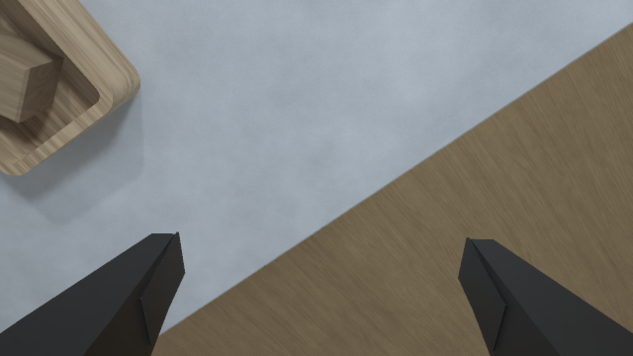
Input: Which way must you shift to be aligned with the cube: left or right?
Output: Left.
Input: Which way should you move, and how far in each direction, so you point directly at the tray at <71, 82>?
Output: Left 14.4cm / up 2.0cm.
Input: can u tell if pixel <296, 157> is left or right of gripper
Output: Left.
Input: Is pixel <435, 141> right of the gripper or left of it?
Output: Right.
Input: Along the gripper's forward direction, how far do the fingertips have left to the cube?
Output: 10.5cm.
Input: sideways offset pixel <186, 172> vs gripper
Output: Left 8.7cm.
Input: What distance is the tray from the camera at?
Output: 23.7cm.
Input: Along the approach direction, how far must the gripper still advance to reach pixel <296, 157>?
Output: 13.8cm.
